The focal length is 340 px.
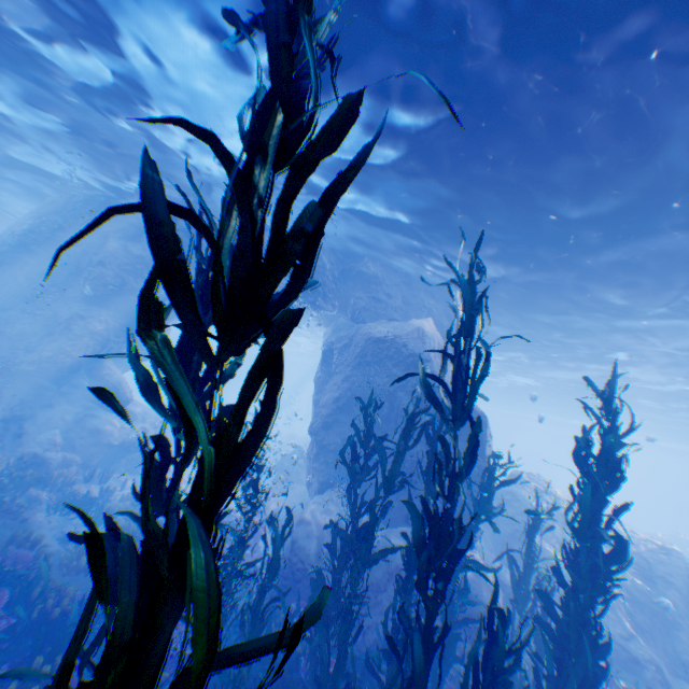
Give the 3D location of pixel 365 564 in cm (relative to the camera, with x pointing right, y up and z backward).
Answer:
(36, -373, -583)

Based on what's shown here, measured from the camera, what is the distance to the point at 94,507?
1366 cm

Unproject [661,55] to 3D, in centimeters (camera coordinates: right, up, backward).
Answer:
(498, 454, -541)

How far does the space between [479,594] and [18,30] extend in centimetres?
1791

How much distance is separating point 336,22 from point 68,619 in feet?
43.8

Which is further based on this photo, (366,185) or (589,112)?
(366,185)

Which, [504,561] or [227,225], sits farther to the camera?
[504,561]

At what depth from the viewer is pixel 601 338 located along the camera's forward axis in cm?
1698

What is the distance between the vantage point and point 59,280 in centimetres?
1719

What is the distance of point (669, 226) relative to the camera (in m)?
8.79

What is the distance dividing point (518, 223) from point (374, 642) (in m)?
11.9

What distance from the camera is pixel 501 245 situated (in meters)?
11.6

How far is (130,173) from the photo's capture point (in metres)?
13.5

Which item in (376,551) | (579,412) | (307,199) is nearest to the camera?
(376,551)

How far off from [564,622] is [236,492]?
20388 mm

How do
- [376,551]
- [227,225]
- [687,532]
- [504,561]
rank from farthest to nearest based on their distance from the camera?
[687,532] > [504,561] > [376,551] > [227,225]

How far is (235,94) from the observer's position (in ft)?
27.5

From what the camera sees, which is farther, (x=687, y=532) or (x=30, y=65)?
(x=687, y=532)

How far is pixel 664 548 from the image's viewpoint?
1390 cm

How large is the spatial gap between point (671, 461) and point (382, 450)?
87.6 m

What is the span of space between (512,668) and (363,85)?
983cm

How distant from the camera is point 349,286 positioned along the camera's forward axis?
1562 centimetres

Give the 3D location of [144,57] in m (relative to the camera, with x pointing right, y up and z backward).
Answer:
(-4.66, 6.69, -8.03)
